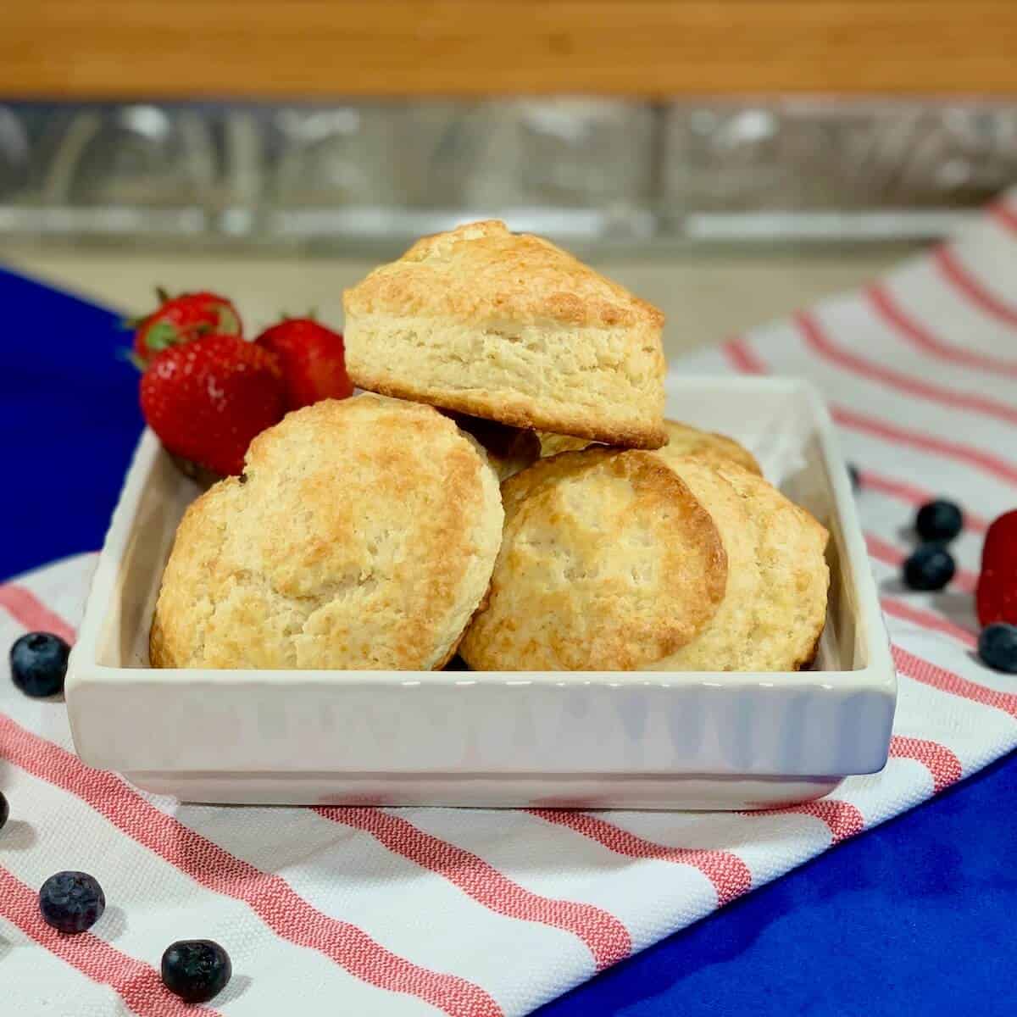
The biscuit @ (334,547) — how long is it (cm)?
around 7.9 cm
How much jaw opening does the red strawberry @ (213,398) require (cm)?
roughly 3.5 cm
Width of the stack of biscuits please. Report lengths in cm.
About 13.3 cm, judging by the image.
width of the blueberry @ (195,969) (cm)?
That'd be about 1.4 cm.
